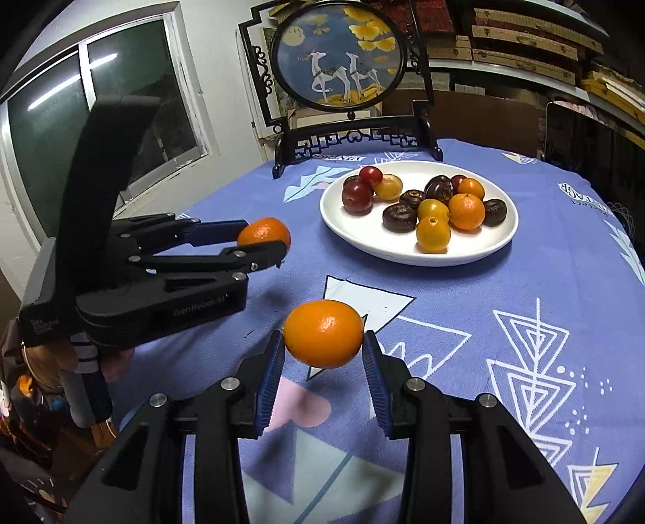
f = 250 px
Q: quick one: in the image, would the orange seen at (323, 331) go down or up to get to the dark brown round fruit seen at (399, 217)?
A: up
Q: What depth direction, closer to the camera or farther from it, takes the black carved stand seen at (402, 129) to the white plate seen at (366, 231)?
A: closer
Q: hey, quick one: if someone slid the orange seen at (323, 331) over to the black carved stand seen at (402, 129), would it be getting closer to the camera or farther from it?
A: farther
Q: To be at the dark brown round fruit seen at (399, 217), must the black carved stand seen at (402, 129) go farther from the camera or closer to it?
A: closer
Q: Relative to the photo, should the orange seen at (323, 331) be pushed down or up so it arrives at the white plate seen at (366, 231)?
A: up
Q: Picture-wise, does getting the white plate seen at (366, 231) to the black carved stand seen at (402, 129) require moving it down or up?
A: up
Q: In the robot's view, is the orange seen at (323, 331) wider than 1.5 centimetres? True or false?
A: true
